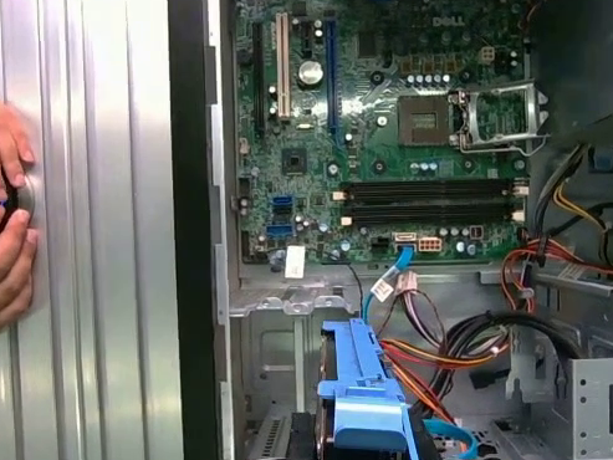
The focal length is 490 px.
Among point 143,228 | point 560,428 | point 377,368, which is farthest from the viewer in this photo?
point 143,228

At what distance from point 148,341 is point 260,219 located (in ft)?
0.502

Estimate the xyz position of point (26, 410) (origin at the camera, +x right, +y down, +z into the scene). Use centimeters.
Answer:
(-25.6, 16.6, 45.2)

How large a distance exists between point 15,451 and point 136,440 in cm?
11.3

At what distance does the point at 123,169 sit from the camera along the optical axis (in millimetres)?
448

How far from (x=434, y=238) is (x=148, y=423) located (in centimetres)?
30.4

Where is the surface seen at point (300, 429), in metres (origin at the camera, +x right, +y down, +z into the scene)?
(-0.002, 0.055, 0.134)

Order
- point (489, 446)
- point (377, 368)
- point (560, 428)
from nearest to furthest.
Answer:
1. point (377, 368)
2. point (560, 428)
3. point (489, 446)

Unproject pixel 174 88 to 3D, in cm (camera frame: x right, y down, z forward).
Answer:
(-7.0, -7.5, 26.7)

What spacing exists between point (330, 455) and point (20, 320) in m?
0.427

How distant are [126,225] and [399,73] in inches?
10.77

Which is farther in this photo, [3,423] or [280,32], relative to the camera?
[3,423]

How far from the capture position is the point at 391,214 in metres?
0.409

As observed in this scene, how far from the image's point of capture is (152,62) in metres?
0.447

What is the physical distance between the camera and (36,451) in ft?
1.483

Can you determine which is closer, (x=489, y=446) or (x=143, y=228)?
(x=489, y=446)

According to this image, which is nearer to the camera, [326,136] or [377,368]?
[377,368]

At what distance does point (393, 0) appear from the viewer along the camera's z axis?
415 millimetres

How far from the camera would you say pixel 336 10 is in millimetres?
418

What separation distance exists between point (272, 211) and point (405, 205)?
11.1 centimetres

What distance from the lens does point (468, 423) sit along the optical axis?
0.419 meters

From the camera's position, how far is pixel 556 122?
1.209ft

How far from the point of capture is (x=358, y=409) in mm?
122
